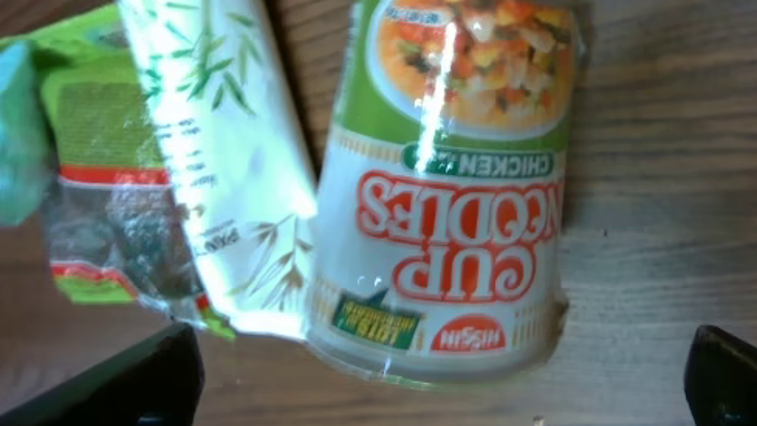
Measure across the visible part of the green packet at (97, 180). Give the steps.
Actual span ≈ 14.3 cm
Opposite edges: (44, 29), (142, 304)
Span in the image = sqrt((142 - 44)^2 + (304 - 29)^2) = 292 px
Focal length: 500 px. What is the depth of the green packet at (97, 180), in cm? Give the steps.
Distance = focal length * actual span / span in the image = 500 * 14.3 / 292 = 24.5 cm
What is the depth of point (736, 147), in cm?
18.3
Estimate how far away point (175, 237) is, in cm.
24.1
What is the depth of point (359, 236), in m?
0.142
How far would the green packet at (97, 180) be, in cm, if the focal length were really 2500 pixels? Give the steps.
Distance = focal length * actual span / span in the image = 2500 * 14.3 / 292 = 122.4 cm
